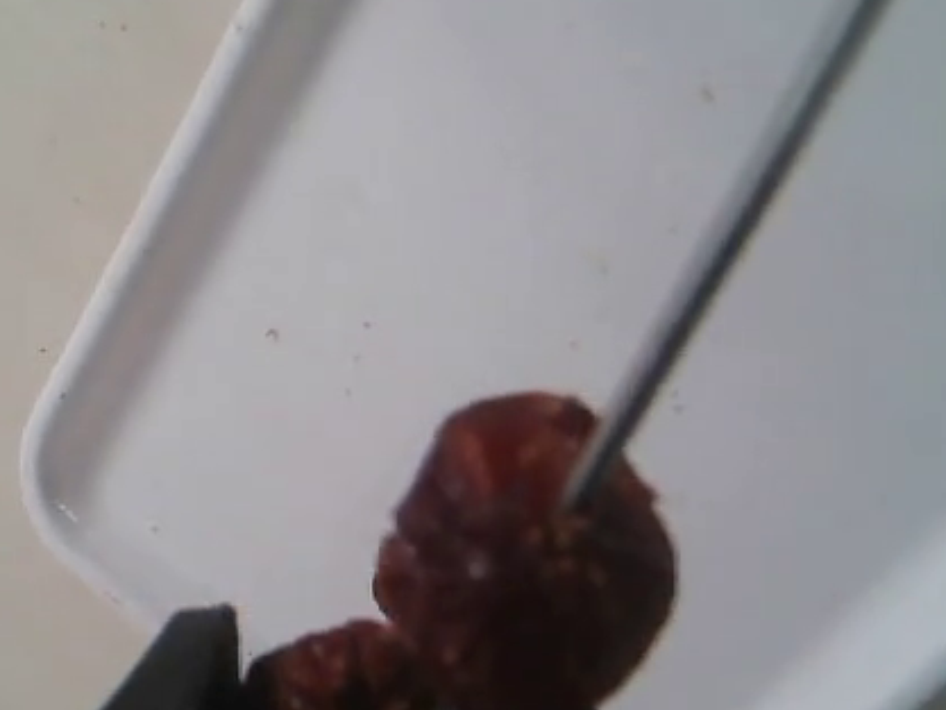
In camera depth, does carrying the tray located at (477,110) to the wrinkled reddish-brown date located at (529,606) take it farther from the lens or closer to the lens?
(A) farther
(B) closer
(B) closer
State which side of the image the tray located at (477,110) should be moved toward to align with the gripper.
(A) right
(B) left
(B) left
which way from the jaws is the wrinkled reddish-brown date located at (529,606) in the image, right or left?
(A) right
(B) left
(A) right
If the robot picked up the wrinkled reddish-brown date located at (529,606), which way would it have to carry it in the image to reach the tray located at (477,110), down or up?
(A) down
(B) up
(B) up
